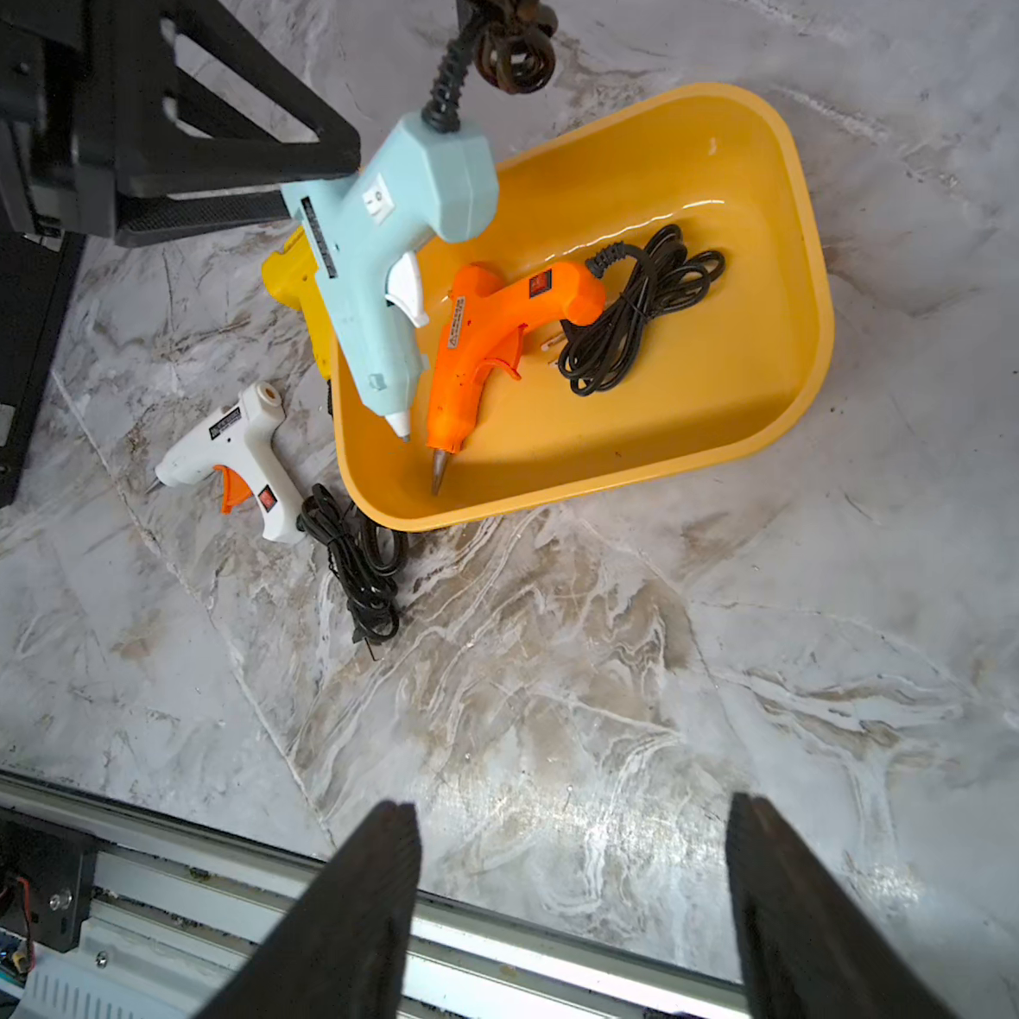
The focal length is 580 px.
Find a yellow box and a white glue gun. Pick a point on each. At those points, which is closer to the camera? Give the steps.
Yellow box: at (693, 157), depth ≈ 29.7 cm
White glue gun: at (226, 445), depth ≈ 39.4 cm
Comparison: 29.7 < 39.4
Closer to the camera: yellow box
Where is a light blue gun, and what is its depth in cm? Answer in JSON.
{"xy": [427, 189], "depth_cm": 17.1}
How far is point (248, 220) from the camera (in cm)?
22.5
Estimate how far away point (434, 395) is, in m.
0.334
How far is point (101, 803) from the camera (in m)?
0.430
